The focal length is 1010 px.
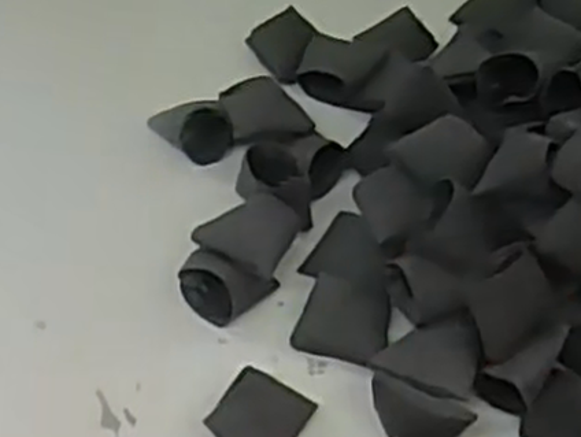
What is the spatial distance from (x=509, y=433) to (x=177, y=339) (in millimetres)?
153

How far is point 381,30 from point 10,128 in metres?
0.213

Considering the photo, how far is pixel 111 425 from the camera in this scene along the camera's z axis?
0.439 m

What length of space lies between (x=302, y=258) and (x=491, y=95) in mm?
125

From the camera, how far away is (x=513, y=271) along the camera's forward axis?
438 mm

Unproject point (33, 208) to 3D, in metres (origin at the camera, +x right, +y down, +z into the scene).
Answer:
(-0.126, -0.005, 0.497)

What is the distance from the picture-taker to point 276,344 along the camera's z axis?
46.8 cm

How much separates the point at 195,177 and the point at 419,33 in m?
0.156

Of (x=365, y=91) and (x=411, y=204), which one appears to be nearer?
(x=411, y=204)

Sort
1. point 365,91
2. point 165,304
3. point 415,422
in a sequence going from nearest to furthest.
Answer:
point 415,422, point 165,304, point 365,91

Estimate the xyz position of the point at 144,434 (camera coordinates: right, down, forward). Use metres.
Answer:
(-0.062, 0.092, 0.439)

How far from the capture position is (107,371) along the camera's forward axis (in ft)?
1.486

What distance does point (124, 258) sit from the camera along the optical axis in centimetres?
48.6

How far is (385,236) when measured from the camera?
0.460 meters

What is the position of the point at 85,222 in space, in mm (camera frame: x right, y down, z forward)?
(-100, 2, 495)

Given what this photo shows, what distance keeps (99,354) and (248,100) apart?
15.1 cm

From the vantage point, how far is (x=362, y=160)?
50.9cm

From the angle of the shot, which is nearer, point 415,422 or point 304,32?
point 415,422

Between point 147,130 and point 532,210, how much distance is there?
20.2 cm

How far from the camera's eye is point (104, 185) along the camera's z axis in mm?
509

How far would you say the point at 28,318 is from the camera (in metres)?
0.464

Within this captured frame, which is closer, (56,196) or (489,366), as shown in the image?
(489,366)

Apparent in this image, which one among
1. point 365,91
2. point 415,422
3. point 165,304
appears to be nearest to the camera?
point 415,422
